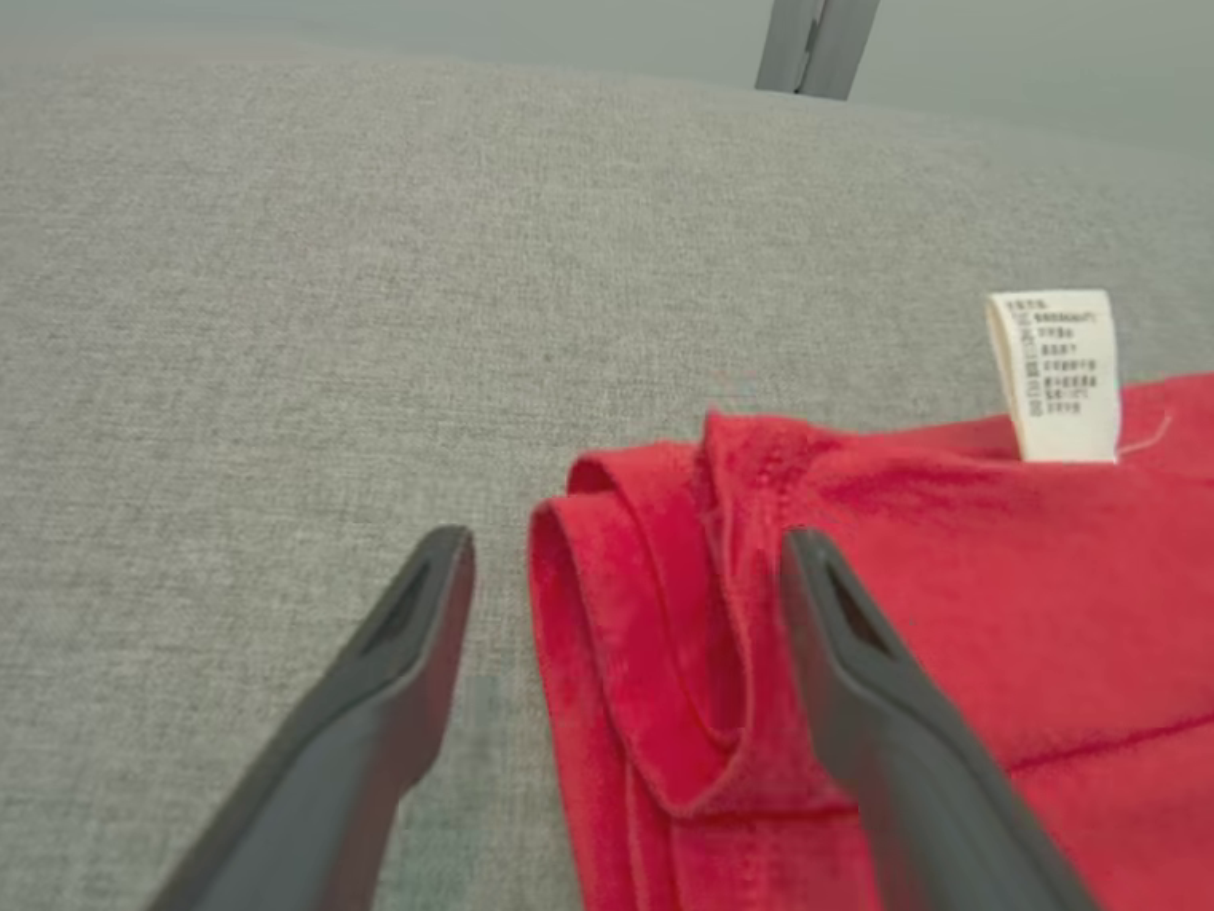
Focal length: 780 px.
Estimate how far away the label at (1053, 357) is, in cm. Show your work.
Physical size ≈ 3.0 cm
Edges: (1048, 291), (1063, 461)
Size in the image = √((1063 - 1048)² + (461 - 291)²) = 171 px
Depth = focal length · physical size / size in the image = 780 · 3.0 / 171 = 13.7 cm
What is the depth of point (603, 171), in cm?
23.3
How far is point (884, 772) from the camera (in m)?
0.074
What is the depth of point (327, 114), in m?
0.243
